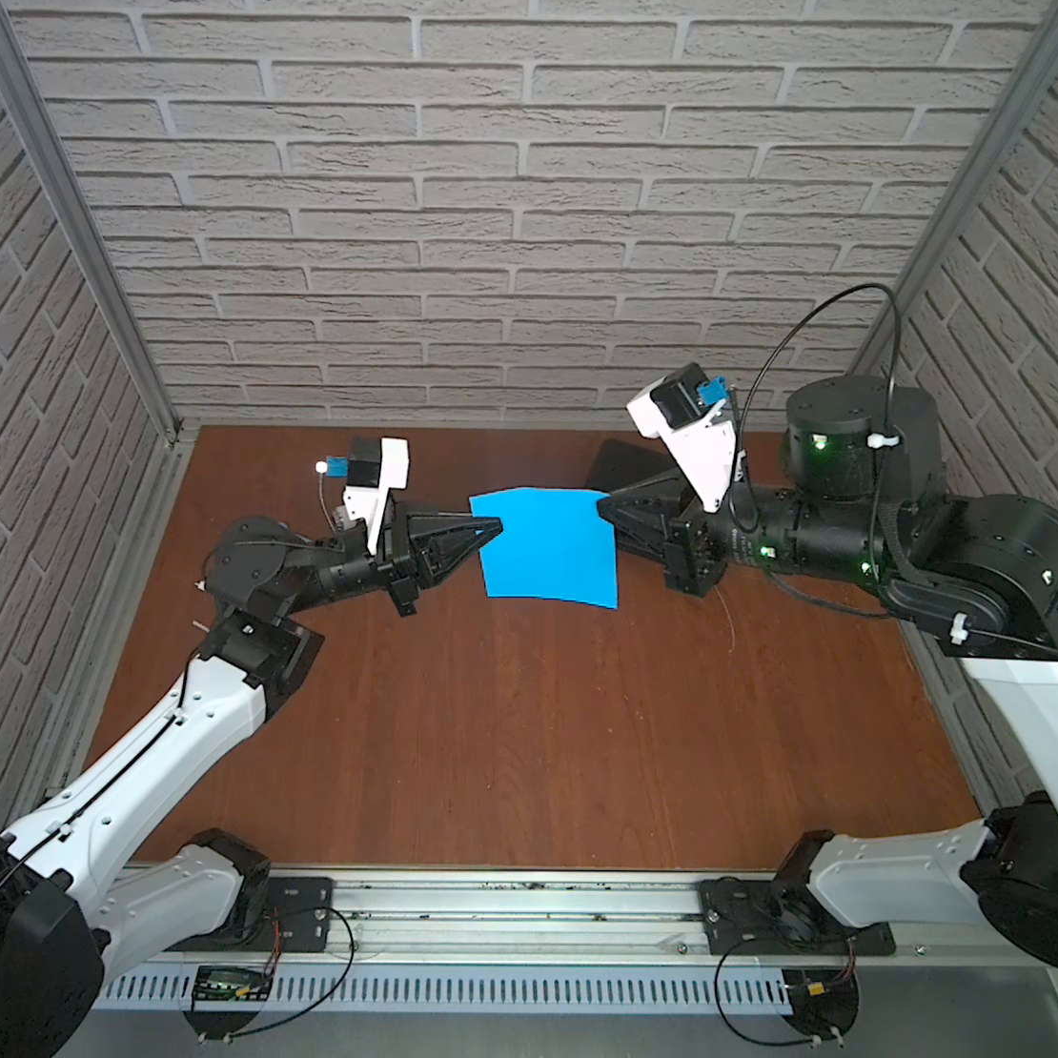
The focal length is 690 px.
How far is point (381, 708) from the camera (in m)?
0.908
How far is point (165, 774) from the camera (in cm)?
46.9
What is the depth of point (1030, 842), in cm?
45.9
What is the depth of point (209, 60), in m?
0.811
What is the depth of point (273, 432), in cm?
122.8
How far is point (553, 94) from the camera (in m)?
0.843
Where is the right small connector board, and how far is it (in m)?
(823, 1000), 0.720 m
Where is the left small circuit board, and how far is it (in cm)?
(233, 984), 73.8 cm
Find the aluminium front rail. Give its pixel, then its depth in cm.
(384, 917), 77.1 cm
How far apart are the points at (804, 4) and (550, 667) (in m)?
0.846
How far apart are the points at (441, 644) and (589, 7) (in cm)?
79.8
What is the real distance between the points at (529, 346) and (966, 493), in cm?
65.2
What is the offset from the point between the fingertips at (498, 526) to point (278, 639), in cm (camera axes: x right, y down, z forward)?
-18.3, 9.3, -1.4
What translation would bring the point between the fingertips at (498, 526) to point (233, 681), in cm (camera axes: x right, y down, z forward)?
-20.7, 11.7, -5.4
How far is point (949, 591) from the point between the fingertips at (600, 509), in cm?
24.5
